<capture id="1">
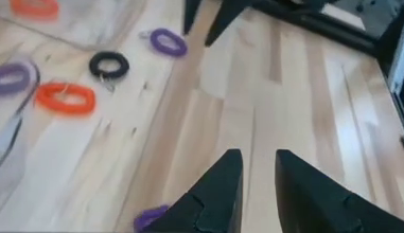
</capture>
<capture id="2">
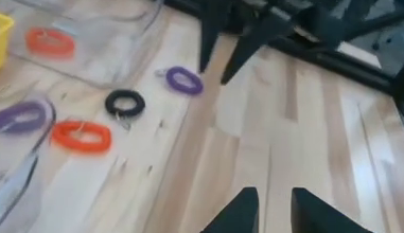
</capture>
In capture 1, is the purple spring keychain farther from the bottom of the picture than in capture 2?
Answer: yes
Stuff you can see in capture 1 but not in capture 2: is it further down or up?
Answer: down
